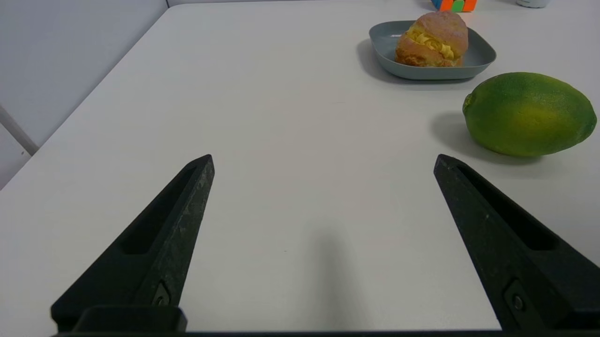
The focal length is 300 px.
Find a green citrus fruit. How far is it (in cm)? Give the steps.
Position in the image: (529, 114)
Opposite edges: (529, 72), (529, 157)
Apparent span = 157 - 72 = 85 px
Real span: about 6.3 cm
Distance from the camera = focal length * real span / apparent span = 300 * 6.3 / 85 = 22.2 cm
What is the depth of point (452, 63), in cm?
31.6
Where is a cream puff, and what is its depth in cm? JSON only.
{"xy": [432, 39], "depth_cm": 30.6}
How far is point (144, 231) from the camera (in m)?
0.08
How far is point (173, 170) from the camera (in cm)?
24.8
